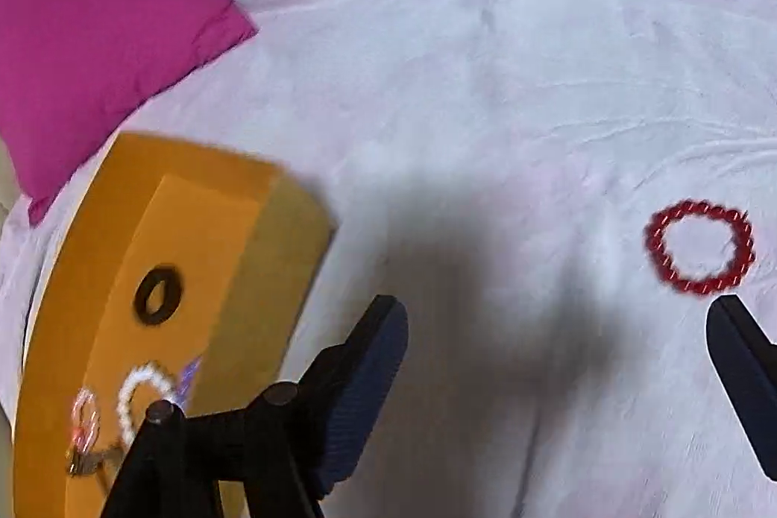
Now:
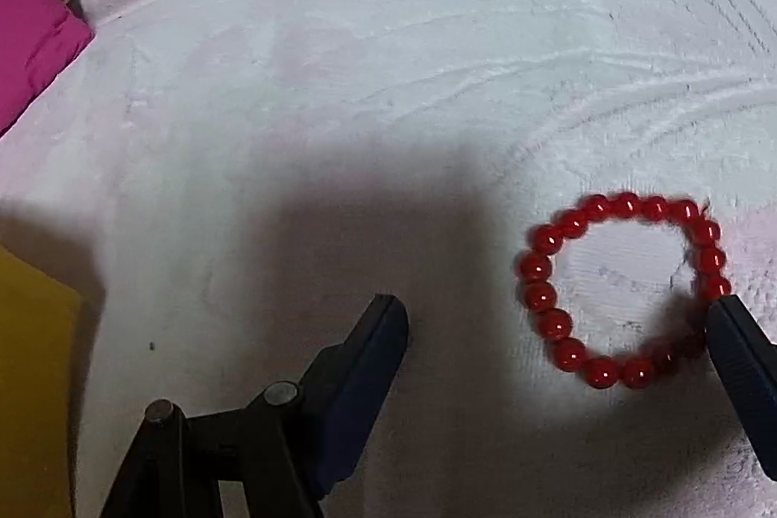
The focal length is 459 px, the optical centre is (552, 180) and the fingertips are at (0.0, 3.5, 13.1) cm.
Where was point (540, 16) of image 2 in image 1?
[659, 90]
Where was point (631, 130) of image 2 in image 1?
[707, 169]
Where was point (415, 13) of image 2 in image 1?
[571, 73]
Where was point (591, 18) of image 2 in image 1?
[690, 95]
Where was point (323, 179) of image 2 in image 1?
[522, 178]
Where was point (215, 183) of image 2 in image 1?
[441, 169]
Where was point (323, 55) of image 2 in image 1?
[515, 95]
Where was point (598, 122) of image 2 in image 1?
[689, 163]
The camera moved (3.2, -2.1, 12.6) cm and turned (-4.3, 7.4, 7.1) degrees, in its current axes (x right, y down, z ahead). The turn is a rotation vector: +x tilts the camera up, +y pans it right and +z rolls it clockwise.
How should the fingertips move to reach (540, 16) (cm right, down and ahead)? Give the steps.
In image 1: (659, 90)
Lens distortion: too large to triangulate
Depth ~ 21.2 cm
Right of the camera ~ -0.6 cm
Down from the camera ~ -7.9 cm
Offset = (right, down, depth) - fingertips = (-0.6, -7.9, 21.2) - (0.0, 3.5, 13.1) = (-0.6, -11.4, 8.1) cm
Between the fingers? no
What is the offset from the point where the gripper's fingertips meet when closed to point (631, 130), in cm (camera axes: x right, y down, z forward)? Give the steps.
In image 1: (707, 169)
Lens distortion: too large to triangulate
Depth ~ 16.5 cm
Right of the camera = (x - centre x) * depth / focal length = (631 - 552) * 16.5 / 459 = 2.8 cm
Down from the camera = (y - centre y) * depth / focal length = (130 - 180) * 16.5 / 459 = -1.8 cm
Offset = (right, down, depth) - fingertips = (2.8, -1.8, 16.5) - (0.0, 3.5, 13.1) = (2.8, -5.3, 3.4) cm
Between the fingers? no
